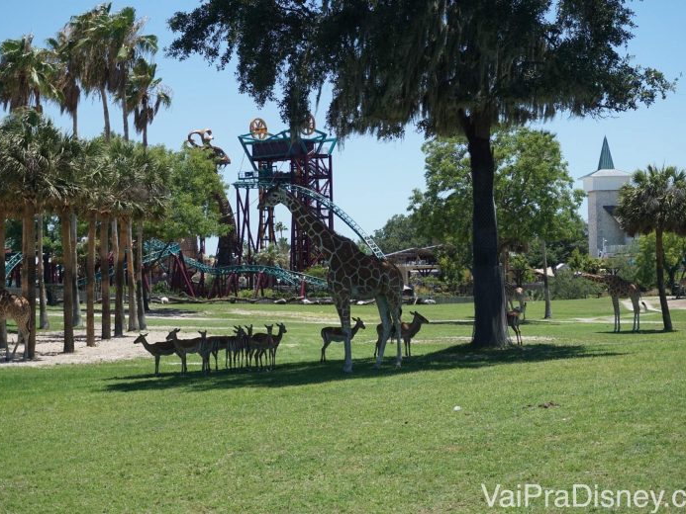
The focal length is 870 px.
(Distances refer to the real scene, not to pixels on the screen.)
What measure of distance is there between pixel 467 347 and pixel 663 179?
13.3 metres

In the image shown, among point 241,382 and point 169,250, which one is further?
point 169,250

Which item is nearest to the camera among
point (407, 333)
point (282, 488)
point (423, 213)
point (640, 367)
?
point (282, 488)

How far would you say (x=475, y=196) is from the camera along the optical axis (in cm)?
2429

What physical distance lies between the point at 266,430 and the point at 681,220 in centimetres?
2365

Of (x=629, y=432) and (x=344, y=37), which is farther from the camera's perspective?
(x=344, y=37)

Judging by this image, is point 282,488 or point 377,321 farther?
point 377,321

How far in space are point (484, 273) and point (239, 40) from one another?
29.9 feet

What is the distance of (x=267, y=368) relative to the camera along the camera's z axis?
2277 centimetres

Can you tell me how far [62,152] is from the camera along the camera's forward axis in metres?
26.6

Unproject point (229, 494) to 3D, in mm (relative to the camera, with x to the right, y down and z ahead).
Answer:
(-1371, 2868, 10534)

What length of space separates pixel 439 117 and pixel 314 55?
400 centimetres

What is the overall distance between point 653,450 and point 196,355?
1972 cm

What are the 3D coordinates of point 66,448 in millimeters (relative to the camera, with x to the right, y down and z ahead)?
(-4280, 2968, 13554)

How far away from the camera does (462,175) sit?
45.8 meters

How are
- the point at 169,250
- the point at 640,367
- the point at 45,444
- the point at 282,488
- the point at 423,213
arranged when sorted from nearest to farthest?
the point at 282,488 → the point at 45,444 → the point at 640,367 → the point at 423,213 → the point at 169,250

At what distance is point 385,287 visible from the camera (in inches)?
827

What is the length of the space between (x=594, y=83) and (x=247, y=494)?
49.1 ft

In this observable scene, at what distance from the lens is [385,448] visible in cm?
1174

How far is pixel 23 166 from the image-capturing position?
25250 mm

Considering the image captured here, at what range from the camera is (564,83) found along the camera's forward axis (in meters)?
21.4

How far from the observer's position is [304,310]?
2473 inches

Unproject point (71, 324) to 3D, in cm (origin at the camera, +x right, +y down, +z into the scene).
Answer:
(-896, 224, 2889)
